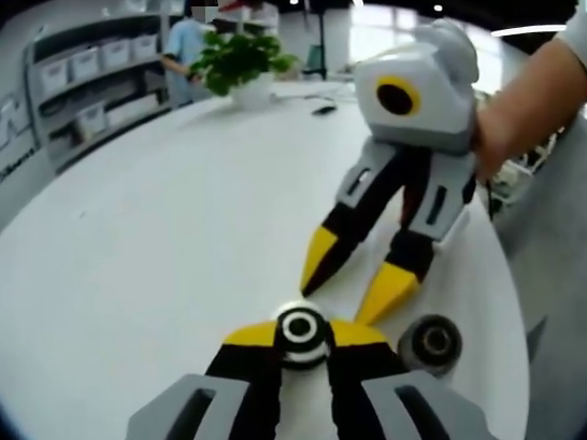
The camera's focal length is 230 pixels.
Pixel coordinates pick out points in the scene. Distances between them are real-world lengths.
As the crow flies, pixel x=369, y=152 to pixel x=295, y=38 is 496.2 cm.
Pixel x=277, y=83 sits deeper in the scene than pixel x=369, y=152, by 128.2 cm.
For pixel x=330, y=23 versus pixel x=313, y=87, closer to the camera is pixel x=313, y=87.
distance from pixel x=313, y=87 to pixel x=277, y=83 is roughly 48.7 cm
Out of pixel x=295, y=38 and pixel x=201, y=151, the one further from the camera is pixel x=295, y=38.
Measured from the camera, pixel x=311, y=356 is 10.9 cm away.
